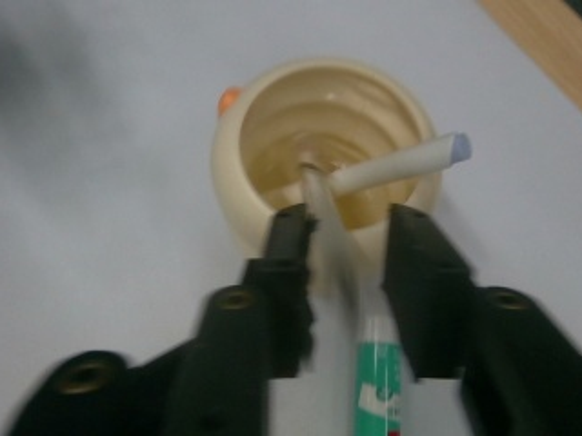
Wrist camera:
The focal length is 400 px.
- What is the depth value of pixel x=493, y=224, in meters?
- 0.259 m, roughly.
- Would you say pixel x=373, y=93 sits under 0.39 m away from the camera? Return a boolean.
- true
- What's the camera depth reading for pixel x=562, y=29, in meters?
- 0.338 m, roughly.
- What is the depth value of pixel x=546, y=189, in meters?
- Roughly 0.268 m from the viewpoint.
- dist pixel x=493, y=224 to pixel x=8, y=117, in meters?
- I'd say 0.332 m.
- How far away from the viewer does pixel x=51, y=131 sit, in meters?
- Estimated at 0.268 m.
